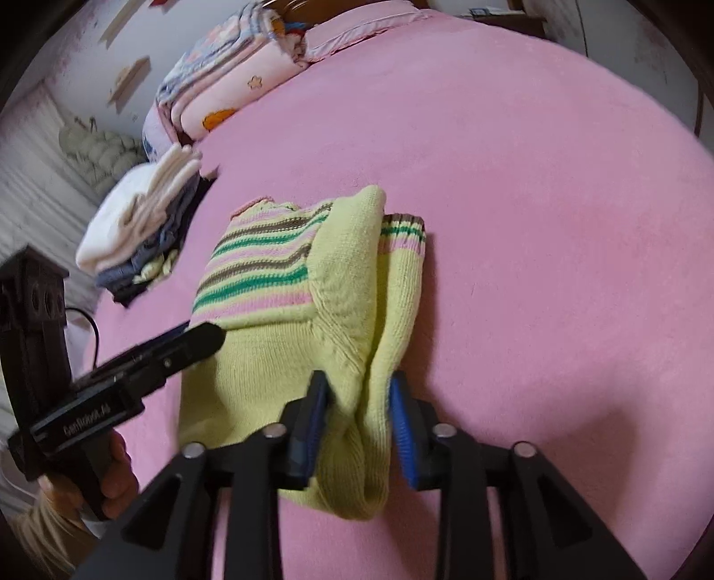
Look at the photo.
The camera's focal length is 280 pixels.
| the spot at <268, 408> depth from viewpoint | 5.0 inches |
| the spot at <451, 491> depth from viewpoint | 2.0 inches |
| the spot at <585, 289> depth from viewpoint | 4.3 inches |
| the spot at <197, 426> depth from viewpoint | 5.2 inches |
